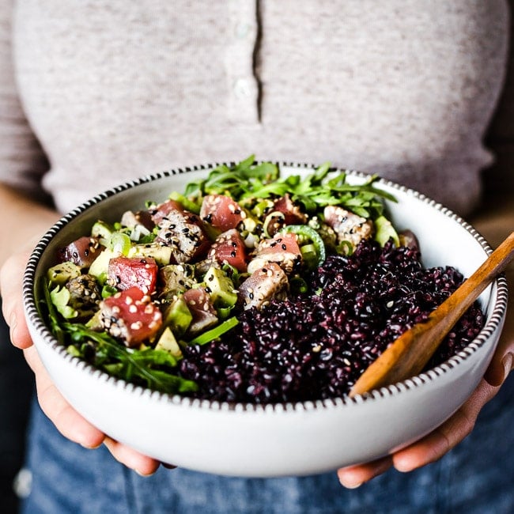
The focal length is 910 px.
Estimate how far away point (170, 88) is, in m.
0.656
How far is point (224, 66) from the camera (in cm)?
64.7
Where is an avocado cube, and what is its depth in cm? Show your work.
Pixel: (220, 288)
Edge pixels: (209, 268), (230, 306)
Apparent span = sqrt((230 - 209)^2 + (306 - 268)^2) = 43 px
Actual span: about 2.4 cm
Distance = focal length * actual span / apparent span = 910 * 2.4 / 43 = 50.8 cm
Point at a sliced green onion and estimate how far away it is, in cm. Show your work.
Pixel: (215, 332)
Edge pixels: (190, 344), (238, 319)
Apparent span = sqrt((238 - 190)^2 + (344 - 319)^2) = 54 px
Actual span: about 2.9 cm
Distance = focal length * actual span / apparent span = 910 * 2.9 / 54 = 48.9 cm
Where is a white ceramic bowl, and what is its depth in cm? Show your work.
Pixel: (289, 421)
Edge pixels: (47, 369), (490, 357)
Apparent span = sqrt((490 - 47)^2 + (369 - 357)^2) = 443 px
Actual span: about 22.0 cm
Distance = focal length * actual span / apparent span = 910 * 22.0 / 443 = 45.2 cm
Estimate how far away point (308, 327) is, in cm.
48.4
